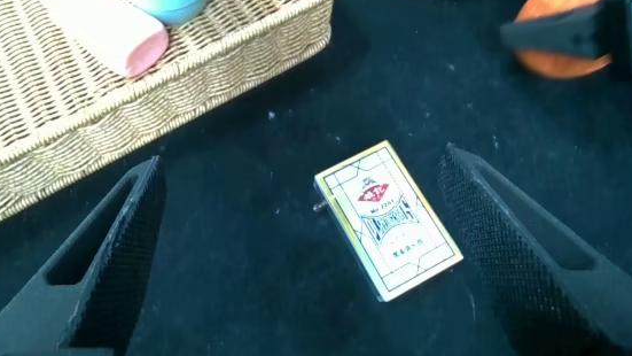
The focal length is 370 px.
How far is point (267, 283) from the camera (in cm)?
26.1
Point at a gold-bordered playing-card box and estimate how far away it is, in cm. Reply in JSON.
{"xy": [403, 246], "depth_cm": 24.9}
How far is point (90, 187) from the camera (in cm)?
28.6
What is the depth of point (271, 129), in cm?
29.8
